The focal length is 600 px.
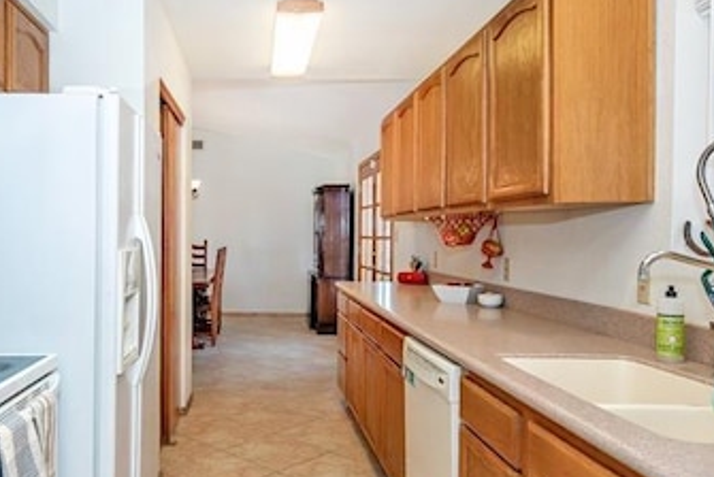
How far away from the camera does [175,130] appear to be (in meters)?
3.84

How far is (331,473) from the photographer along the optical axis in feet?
10.2

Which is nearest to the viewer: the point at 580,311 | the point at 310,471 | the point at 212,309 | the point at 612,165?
the point at 612,165

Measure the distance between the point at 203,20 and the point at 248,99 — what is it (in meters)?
2.38

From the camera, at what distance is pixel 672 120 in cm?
202

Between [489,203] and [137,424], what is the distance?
159cm

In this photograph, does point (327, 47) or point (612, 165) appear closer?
point (612, 165)

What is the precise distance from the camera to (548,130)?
6.65 feet

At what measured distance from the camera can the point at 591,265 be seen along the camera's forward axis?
248 cm

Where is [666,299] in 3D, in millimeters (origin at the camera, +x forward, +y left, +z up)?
(1983, -881, -182)

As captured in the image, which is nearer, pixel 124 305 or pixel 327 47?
pixel 124 305

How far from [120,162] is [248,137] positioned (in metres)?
7.40

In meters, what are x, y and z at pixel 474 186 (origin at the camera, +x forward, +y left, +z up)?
(2.66, -0.46, 0.22)

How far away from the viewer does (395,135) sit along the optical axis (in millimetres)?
4137

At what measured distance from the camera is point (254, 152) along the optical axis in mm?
8989

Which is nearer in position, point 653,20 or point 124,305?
point 124,305

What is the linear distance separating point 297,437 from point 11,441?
8.58 ft

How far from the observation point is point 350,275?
7.89 metres

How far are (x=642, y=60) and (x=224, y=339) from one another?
5.66 meters

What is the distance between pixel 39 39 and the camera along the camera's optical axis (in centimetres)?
237

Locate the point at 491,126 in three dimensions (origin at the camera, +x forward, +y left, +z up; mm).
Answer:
(2503, -496, 435)

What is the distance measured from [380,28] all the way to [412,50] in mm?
539

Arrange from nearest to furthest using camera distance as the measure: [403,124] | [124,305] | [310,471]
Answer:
1. [124,305]
2. [310,471]
3. [403,124]
